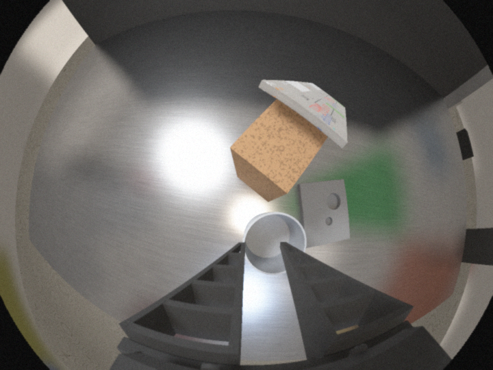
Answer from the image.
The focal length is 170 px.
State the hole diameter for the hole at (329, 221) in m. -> 0.011
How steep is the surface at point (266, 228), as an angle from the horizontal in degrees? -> 0
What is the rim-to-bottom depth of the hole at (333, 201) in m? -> 0.009
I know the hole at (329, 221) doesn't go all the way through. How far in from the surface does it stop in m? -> 0.006
